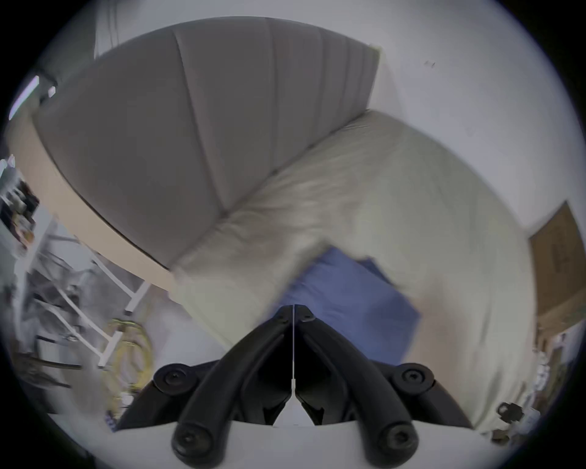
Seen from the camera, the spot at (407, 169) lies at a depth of 47.4 cm.
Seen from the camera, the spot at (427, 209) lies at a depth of 39.2 cm.
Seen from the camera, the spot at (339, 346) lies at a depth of 6.2 cm.
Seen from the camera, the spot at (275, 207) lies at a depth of 35.7 cm.
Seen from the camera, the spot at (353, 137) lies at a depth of 54.1 cm.
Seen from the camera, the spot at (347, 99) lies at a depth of 47.3 cm.
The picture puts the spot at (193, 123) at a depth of 17.5 cm.
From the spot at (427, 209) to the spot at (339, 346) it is 50.1 cm.
